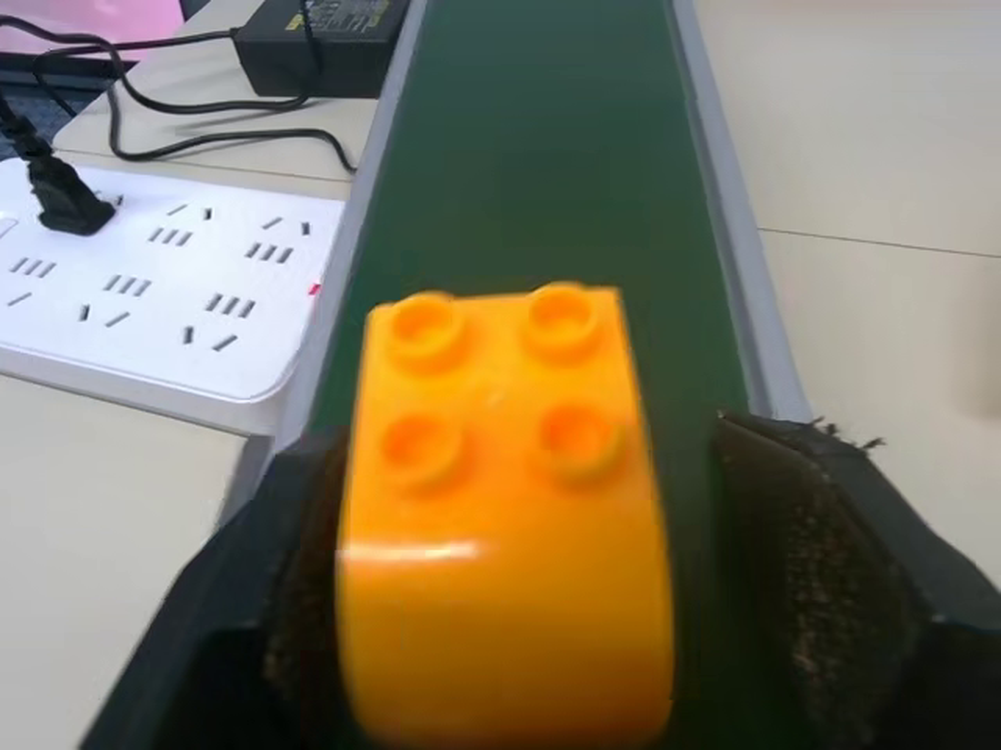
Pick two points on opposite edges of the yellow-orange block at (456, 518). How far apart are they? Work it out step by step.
Real size ≈ 3.6 cm
Edges: (341, 522), (661, 512)
Size in pixels = sqrt((661 - 341)^2 + (522 - 512)^2) = 320 px
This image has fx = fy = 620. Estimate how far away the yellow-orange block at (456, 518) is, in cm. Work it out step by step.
Distance = focal length * real size / size in pixels = 620 * 3.6 / 320 = 7.0 cm
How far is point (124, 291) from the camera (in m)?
0.211
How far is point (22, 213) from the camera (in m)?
0.247
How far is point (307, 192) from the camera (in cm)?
28.1
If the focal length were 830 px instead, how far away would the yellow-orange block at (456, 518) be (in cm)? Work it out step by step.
Distance = focal length * real size / size in pixels = 830 * 3.6 / 320 = 9.3 cm
